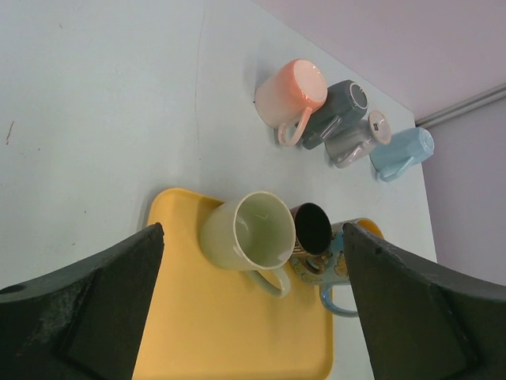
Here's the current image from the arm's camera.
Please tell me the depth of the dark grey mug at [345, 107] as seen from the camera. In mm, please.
About 491 mm from the camera.

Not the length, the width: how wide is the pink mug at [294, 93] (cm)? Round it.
roughly 11 cm

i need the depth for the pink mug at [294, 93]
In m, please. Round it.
The camera is 0.45 m from the pink mug at [294, 93].

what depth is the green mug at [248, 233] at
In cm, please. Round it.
Close to 42 cm.

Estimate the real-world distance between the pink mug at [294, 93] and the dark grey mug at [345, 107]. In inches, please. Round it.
It comes to 4 in.

